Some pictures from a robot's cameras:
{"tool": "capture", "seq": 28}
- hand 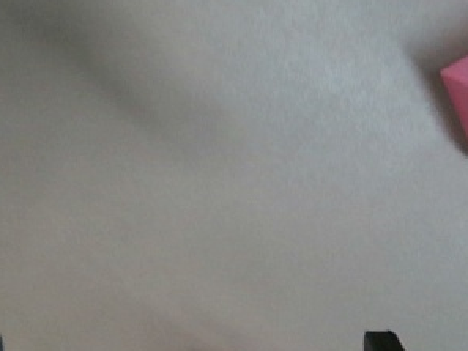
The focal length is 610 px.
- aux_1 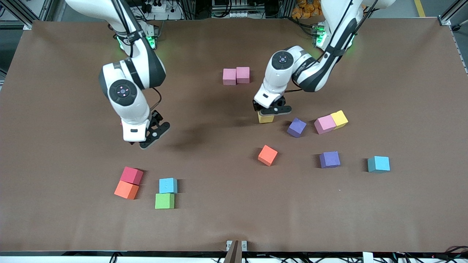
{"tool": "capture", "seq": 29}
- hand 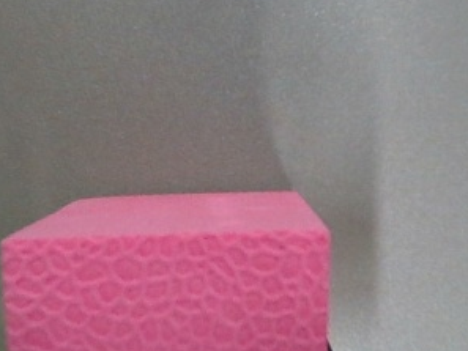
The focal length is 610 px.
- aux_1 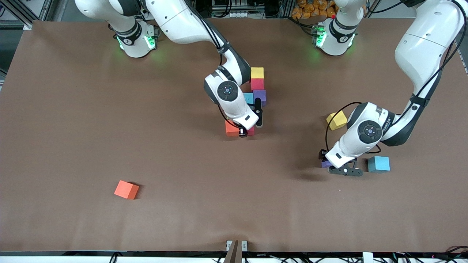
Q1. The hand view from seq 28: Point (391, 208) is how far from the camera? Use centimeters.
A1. The image puts point (391, 208) at a depth of 33.1 cm.

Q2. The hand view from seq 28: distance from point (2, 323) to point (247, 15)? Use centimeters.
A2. A straight line from point (2, 323) to point (247, 15) would be 20.7 cm long.

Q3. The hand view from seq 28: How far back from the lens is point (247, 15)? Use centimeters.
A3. Point (247, 15) lies at roughly 28.6 cm from the camera.

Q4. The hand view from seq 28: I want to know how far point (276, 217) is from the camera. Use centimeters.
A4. The z-distance from the camera to point (276, 217) is 32.5 cm.

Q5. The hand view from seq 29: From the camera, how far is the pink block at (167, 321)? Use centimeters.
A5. From the lens, the pink block at (167, 321) is about 11.1 cm away.

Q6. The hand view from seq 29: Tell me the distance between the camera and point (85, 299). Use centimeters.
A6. The estimated depth of point (85, 299) from the camera is 11.0 cm.

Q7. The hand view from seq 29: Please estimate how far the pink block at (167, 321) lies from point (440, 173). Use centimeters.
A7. The distance of the pink block at (167, 321) from point (440, 173) is about 9.9 cm.

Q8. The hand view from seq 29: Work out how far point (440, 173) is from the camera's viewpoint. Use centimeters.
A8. The estimated depth of point (440, 173) from the camera is 17.5 cm.

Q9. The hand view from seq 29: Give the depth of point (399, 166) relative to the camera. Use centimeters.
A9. Point (399, 166) sits 17.5 cm from the camera.

